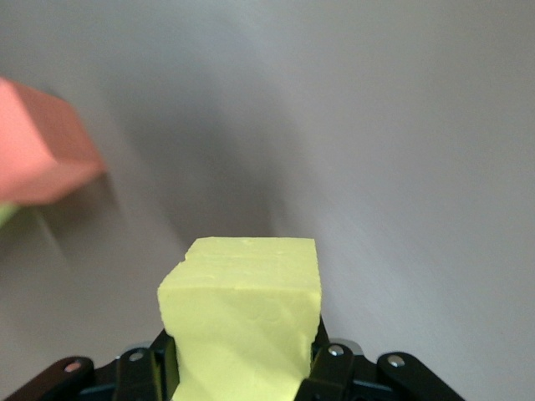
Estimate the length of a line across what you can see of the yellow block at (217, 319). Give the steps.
True size ≈ 5.9 cm
Edges: (162, 319), (318, 319)
Size in the image = 318 - 162 = 156 px
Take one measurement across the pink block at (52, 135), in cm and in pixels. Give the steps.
True size ≈ 8.5 cm
Edges: (52, 96), (52, 201)
Size in the image = 201 - 96 = 105 px
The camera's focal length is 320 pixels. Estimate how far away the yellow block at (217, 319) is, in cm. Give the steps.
Depth = focal length × true size / size in the image = 320 × 5.9 / 156 = 12.1 cm
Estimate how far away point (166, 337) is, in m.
0.127
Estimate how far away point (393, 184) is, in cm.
24.3
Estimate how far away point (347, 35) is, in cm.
24.2
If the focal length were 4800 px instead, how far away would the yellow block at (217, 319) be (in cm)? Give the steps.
Depth = focal length × true size / size in the image = 4800 × 5.9 / 156 = 181.5 cm
